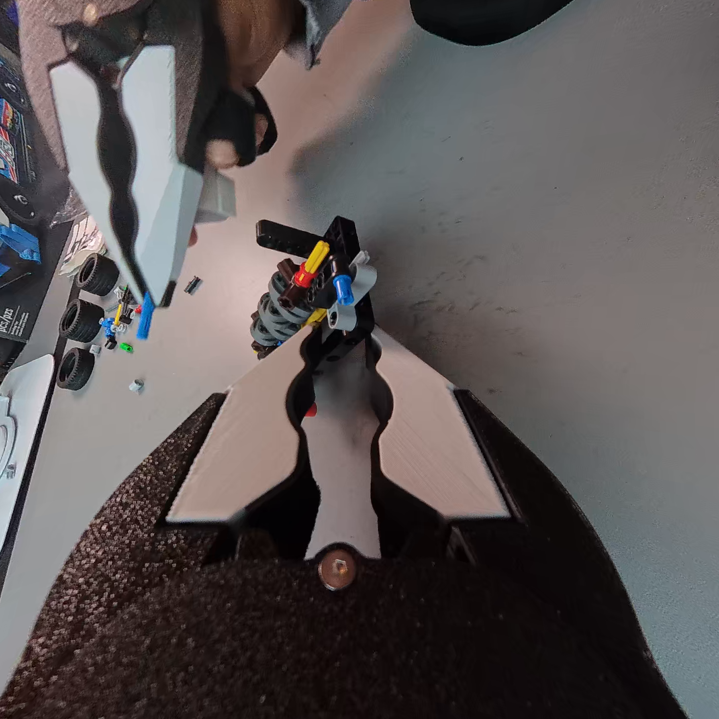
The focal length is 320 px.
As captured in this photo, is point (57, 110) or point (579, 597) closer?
point (579, 597)

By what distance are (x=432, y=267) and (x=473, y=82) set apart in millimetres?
115

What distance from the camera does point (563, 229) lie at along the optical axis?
14.1 cm

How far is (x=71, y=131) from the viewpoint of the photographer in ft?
0.462

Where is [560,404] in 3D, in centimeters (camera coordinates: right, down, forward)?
(7.5, 1.7, 12.4)

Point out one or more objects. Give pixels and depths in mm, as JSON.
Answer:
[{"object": "grey table", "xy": [550, 226], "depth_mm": 144}]

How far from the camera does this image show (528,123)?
163 mm

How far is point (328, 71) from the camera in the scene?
26.2 centimetres

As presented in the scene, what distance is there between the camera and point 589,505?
112 millimetres

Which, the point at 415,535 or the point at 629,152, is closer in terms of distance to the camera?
the point at 415,535

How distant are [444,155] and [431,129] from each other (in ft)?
0.080

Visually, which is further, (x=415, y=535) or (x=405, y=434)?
(x=405, y=434)

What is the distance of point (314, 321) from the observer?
0.137 m

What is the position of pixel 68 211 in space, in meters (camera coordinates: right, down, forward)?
(-0.424, -0.215, 0.461)

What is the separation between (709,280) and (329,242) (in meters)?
0.136

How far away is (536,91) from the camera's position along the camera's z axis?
16.6 centimetres

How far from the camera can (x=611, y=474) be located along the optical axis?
111 millimetres

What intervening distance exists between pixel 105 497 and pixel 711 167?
39.5 cm
